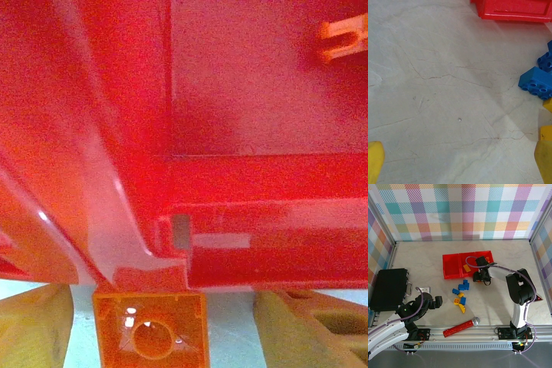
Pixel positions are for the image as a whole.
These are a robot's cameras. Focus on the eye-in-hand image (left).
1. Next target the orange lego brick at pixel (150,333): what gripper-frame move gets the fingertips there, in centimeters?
left 0.4 cm, down 0.4 cm, back 0.9 cm
